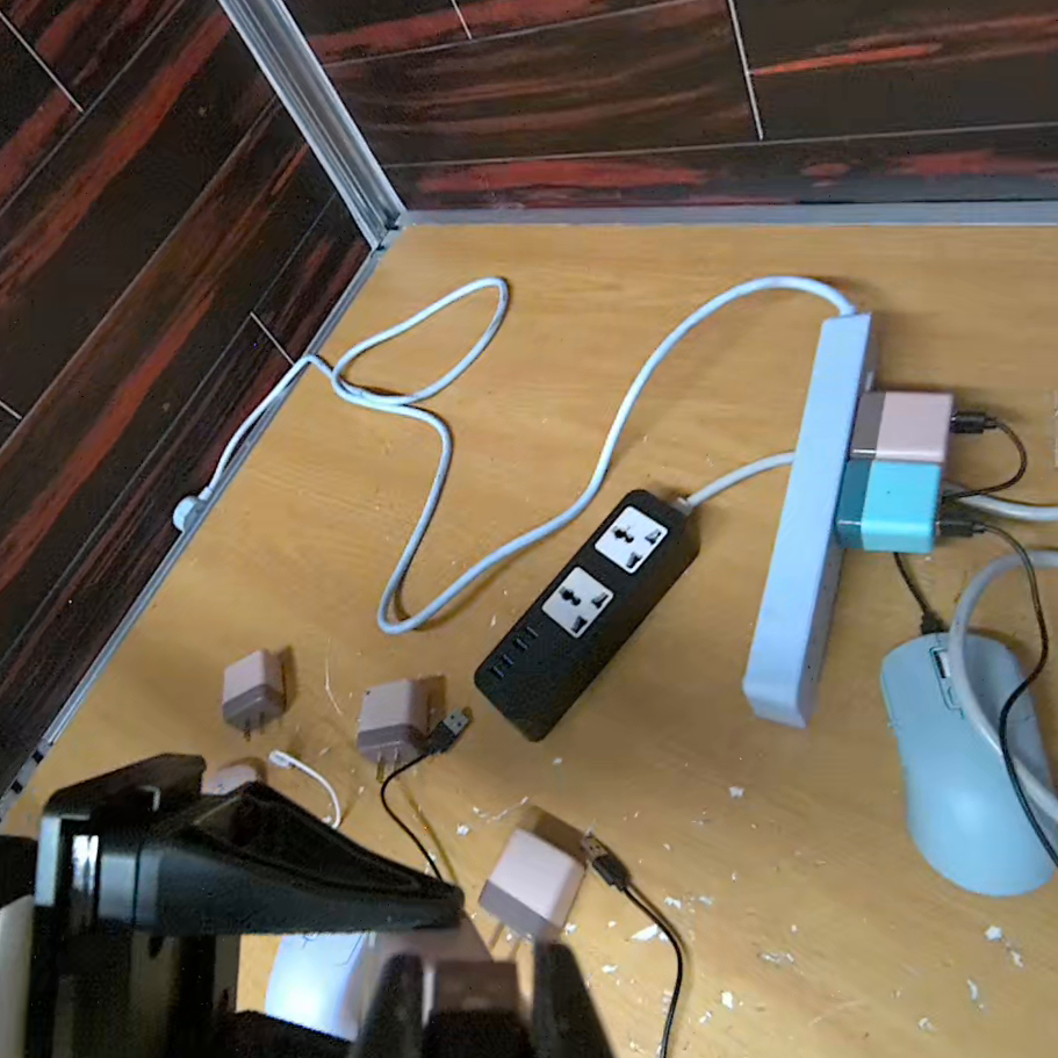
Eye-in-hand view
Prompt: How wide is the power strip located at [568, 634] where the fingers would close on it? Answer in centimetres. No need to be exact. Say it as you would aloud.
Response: six centimetres

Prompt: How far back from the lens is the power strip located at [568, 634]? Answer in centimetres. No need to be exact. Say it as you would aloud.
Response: forty-seven centimetres

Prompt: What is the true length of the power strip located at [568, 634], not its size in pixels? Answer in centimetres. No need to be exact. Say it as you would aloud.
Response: sixteen centimetres

